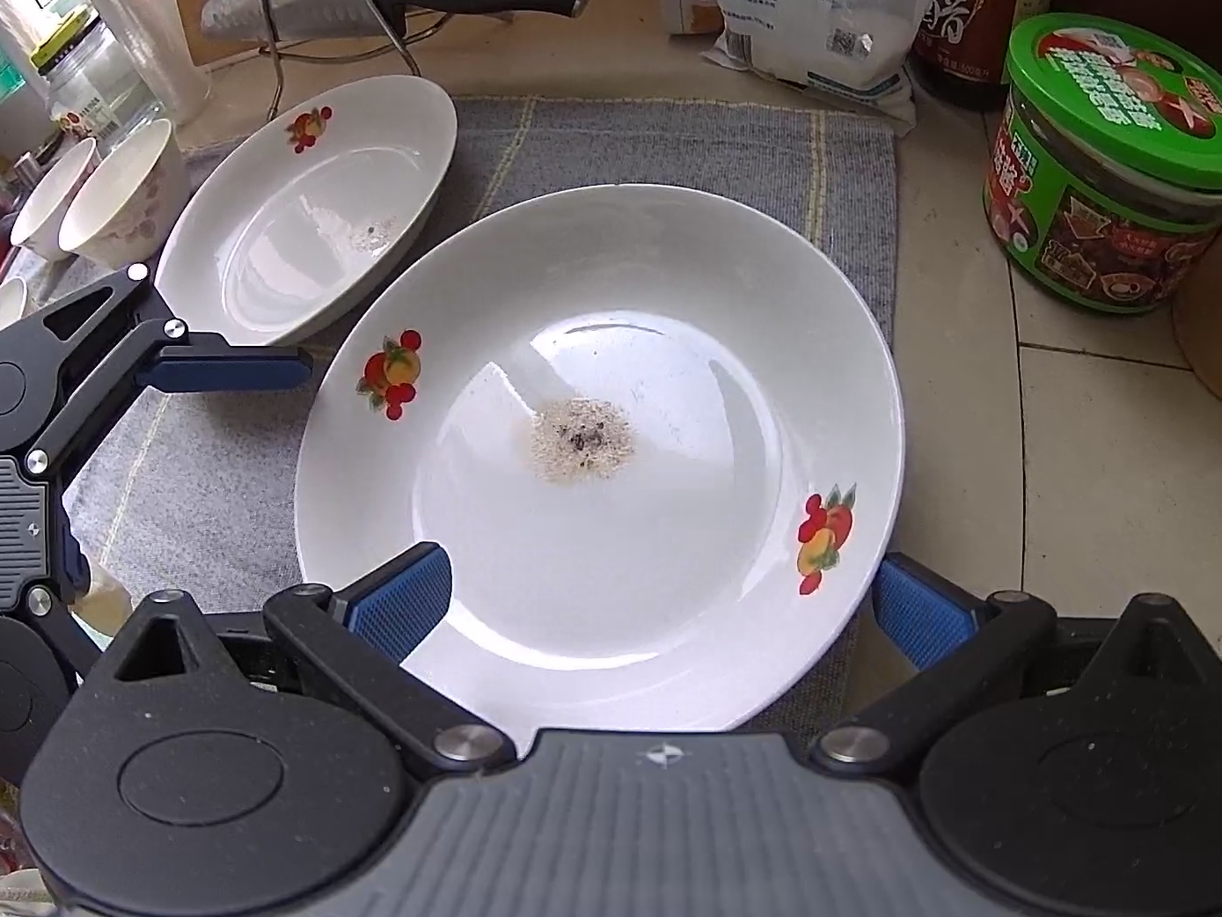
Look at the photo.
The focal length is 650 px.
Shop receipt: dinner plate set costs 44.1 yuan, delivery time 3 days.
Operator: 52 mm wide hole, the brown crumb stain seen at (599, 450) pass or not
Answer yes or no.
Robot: yes
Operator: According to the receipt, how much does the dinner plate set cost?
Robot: 44.1 yuan
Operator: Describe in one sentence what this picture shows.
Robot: A robot gripper with blue pads reaches toward a white fruit-patterned plate with a speckled patch of seasoning-like grains on it, with another plate, bowls and food containers around it on a kitchen counter.
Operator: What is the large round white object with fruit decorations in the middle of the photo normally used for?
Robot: It is normally used for serving or holding food.
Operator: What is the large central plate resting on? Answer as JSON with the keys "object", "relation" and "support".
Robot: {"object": "plate", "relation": "on", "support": "grey cloth"}
